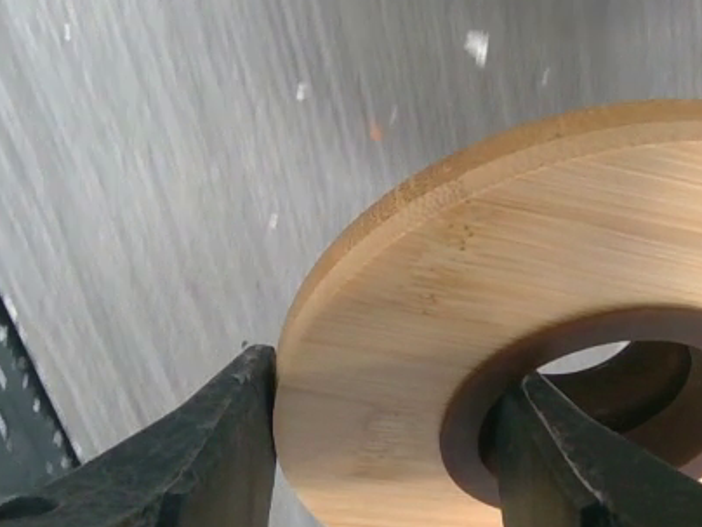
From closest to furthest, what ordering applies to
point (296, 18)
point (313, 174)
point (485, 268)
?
point (485, 268) < point (296, 18) < point (313, 174)

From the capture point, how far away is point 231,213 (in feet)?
0.928

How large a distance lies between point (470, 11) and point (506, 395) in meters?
0.169

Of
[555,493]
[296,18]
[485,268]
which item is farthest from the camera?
[296,18]

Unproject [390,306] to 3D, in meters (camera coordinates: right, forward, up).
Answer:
(0.006, 0.115, -0.007)

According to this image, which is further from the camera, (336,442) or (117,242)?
(117,242)

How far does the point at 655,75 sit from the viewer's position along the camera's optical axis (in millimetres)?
267

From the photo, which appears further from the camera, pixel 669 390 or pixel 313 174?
pixel 313 174

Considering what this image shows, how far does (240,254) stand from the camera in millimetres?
291

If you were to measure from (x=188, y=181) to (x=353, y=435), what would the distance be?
0.166 meters

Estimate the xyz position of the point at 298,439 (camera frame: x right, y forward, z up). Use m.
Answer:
(-0.009, 0.134, -0.031)

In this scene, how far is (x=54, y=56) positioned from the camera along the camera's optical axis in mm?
256

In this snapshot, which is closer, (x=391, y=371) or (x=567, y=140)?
(x=567, y=140)

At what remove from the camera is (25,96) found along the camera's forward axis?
10.29 inches

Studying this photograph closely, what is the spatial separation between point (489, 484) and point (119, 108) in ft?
0.613

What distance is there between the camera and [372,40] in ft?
0.845

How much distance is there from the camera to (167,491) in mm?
80

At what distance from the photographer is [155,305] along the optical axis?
11.76 inches

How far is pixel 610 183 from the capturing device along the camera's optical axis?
0.101 metres

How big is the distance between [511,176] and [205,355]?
22.9 centimetres

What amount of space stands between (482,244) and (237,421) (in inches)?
1.68

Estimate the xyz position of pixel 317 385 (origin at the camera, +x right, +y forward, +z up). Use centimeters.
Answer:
(-0.5, 12.5, -2.0)

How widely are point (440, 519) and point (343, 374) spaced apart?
48 mm
